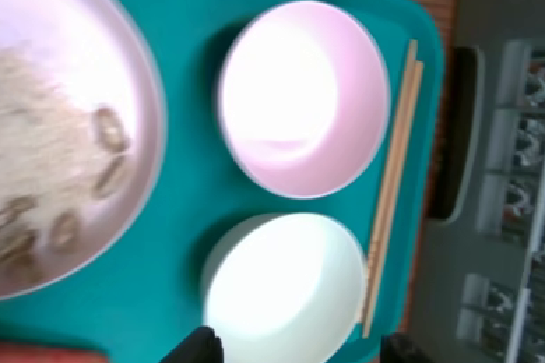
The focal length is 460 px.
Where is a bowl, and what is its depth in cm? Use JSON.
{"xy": [305, 84], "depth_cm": 31.6}
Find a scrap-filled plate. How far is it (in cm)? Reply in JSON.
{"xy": [10, 116], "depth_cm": 23.3}
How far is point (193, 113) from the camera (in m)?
0.292
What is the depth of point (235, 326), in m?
0.324
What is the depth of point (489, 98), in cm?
36.5
